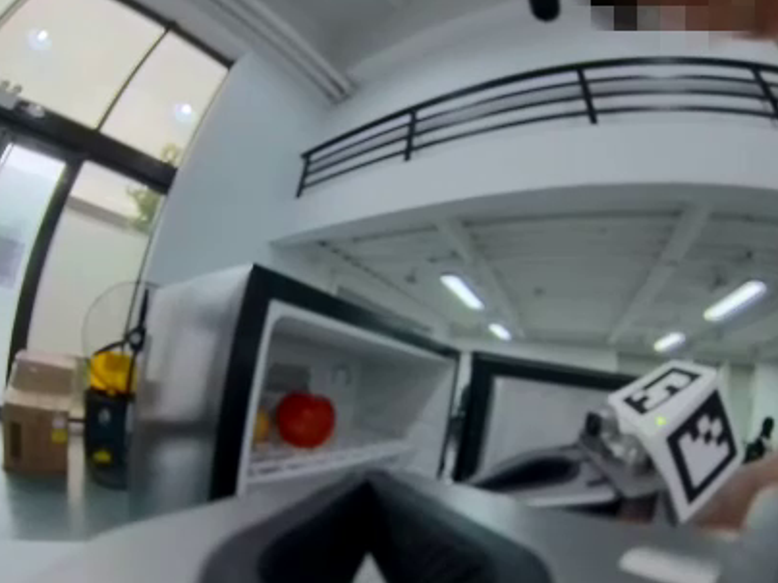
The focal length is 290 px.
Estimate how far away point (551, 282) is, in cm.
317.8
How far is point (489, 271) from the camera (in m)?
3.182
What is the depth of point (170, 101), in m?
2.283
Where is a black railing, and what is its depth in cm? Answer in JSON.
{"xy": [410, 138], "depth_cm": 235.8}
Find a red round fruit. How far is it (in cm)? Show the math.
Position in the image: (304, 416)
Edge pixels: (277, 415), (332, 426)
Span in pixels = sqrt((332 - 277)^2 + (426 - 415)^2) = 56 px
Actual span: about 7.2 cm
Distance from the camera = focal length * actual span / span in pixels = 290 * 7.2 / 56 = 37.3 cm
